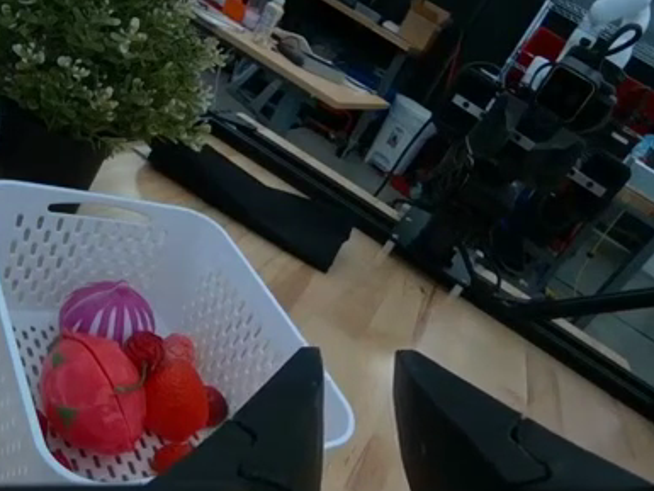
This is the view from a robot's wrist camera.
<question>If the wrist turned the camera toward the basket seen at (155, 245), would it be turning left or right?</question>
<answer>Left</answer>
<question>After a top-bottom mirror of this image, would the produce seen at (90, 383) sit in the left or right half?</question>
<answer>Left</answer>
